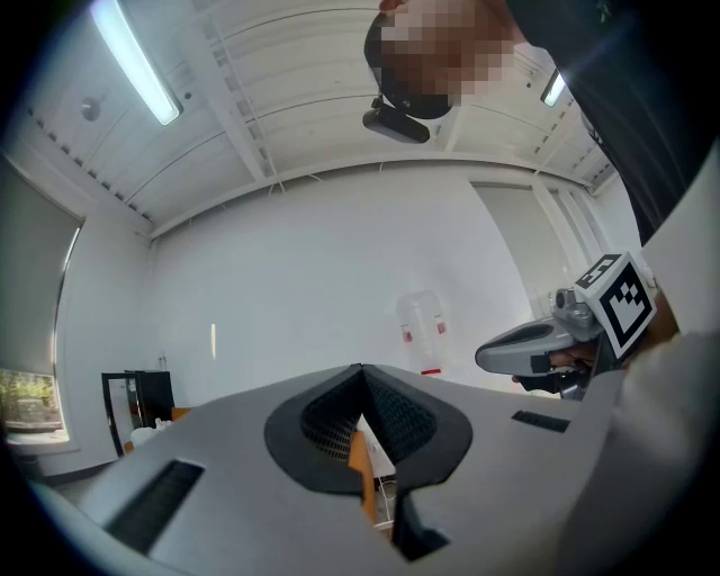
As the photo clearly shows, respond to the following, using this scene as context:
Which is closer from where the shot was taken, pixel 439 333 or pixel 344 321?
pixel 439 333

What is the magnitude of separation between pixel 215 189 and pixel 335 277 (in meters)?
1.823

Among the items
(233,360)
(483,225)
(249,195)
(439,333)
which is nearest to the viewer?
(439,333)

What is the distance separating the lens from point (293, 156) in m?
1.484

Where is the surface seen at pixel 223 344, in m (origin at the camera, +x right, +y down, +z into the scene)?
(-1.164, 0.515, 1.189)

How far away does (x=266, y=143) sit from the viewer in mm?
1247

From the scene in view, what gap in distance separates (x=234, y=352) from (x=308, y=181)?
1.828 meters

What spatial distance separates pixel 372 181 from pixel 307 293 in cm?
131.3

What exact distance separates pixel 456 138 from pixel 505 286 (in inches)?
63.82

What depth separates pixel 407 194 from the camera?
61.38 inches

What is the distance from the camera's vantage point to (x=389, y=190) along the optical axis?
157.5 centimetres

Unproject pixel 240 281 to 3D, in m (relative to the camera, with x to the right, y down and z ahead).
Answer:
(-1.066, -0.029, 1.347)

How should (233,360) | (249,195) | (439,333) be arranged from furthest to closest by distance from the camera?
(249,195) > (233,360) > (439,333)

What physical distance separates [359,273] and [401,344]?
2.046ft

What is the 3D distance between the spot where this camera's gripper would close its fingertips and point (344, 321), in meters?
1.151

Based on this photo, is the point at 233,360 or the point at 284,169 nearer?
the point at 233,360

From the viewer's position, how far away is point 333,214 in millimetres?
1506

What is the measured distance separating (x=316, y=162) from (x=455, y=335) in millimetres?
2017

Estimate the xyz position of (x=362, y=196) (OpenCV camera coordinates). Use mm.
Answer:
(39, -875, 1559)

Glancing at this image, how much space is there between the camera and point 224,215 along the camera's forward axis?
1585 mm

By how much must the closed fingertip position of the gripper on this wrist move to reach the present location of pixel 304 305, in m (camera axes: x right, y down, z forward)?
(-0.430, 0.105, 1.164)

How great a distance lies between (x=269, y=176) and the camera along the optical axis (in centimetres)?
144.0

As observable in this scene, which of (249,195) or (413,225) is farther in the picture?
(249,195)

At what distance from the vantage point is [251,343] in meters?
1.195

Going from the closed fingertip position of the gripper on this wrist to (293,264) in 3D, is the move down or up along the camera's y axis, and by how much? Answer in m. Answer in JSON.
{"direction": "up", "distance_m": 0.223}

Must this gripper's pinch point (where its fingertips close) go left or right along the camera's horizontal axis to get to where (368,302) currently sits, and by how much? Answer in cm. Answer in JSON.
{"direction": "right", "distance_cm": 6.4}

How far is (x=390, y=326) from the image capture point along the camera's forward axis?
1212 millimetres
